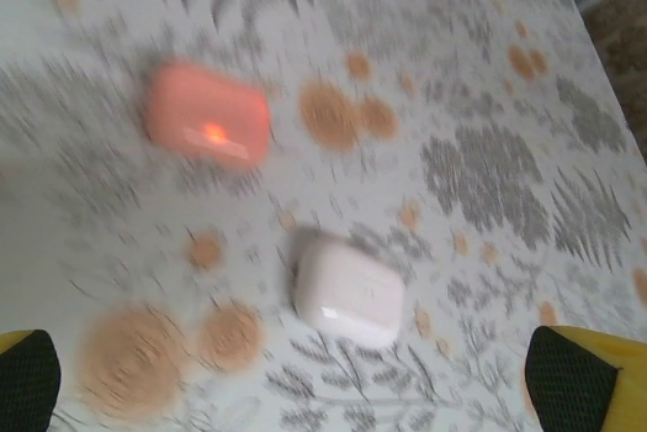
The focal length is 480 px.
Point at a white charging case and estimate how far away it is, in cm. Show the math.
Pixel: (348, 295)
Edges: (336, 334), (363, 253)
Size in pixels = √((363 - 336)² + (334 - 253)²) = 85 px
Real size ≈ 4.1 cm
Depth = focal length · real size / size in pixels = 480 · 4.1 / 85 = 23.2 cm
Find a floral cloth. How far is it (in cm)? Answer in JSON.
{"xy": [449, 132], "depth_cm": 35.3}
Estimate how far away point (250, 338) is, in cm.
20.9
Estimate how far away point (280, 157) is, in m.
0.256
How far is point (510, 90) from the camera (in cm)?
43.4
